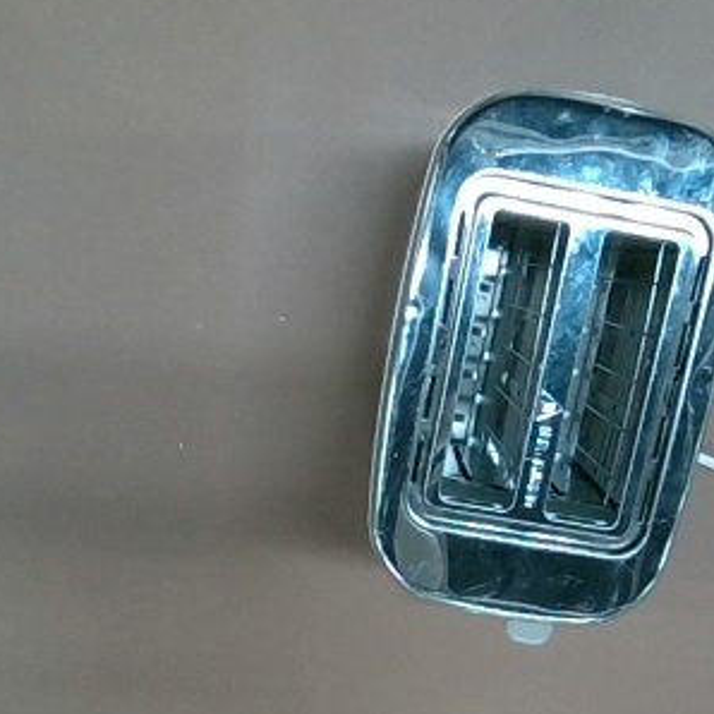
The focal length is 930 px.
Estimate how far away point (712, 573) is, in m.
0.647
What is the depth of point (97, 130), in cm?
57.8
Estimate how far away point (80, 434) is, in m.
0.617
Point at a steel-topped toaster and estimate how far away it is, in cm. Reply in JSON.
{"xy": [566, 420], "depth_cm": 44.7}
